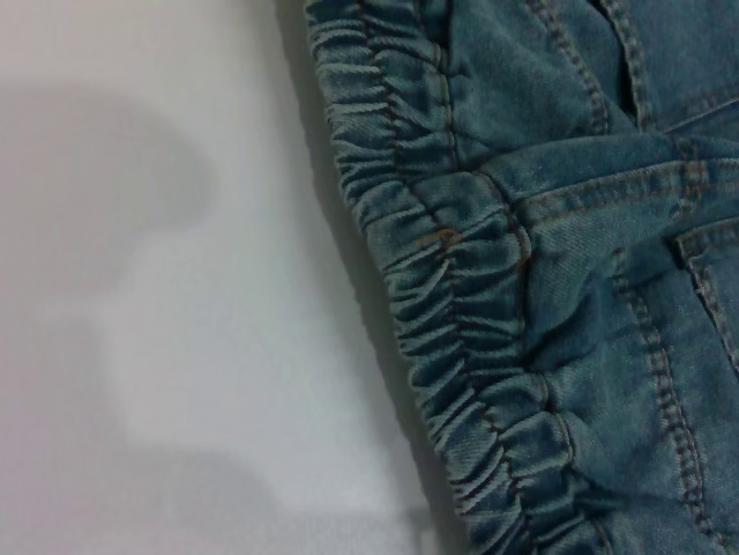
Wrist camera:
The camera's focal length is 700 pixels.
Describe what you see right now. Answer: A blue denim garment with a gathered elastic waistband lies on a pale surface that has soft grey shadows across it.
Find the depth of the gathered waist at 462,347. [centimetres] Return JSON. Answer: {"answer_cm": 20.8}
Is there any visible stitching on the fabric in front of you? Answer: Yes, there is.
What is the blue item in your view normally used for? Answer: Wearing as clothing.
